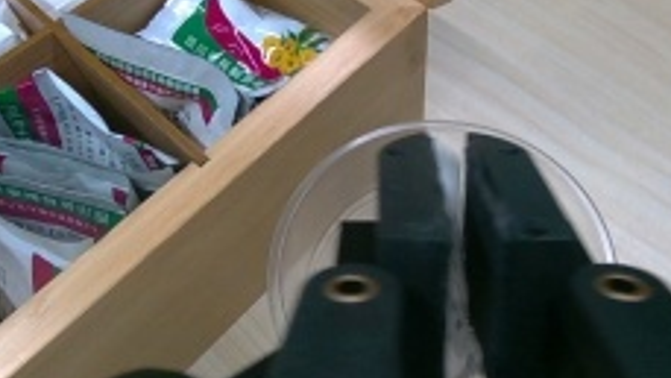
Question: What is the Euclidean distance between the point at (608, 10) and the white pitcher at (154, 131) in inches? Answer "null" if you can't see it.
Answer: null

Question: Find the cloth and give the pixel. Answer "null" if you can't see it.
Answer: null

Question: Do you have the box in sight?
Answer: yes

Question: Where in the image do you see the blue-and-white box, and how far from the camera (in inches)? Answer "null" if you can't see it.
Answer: null

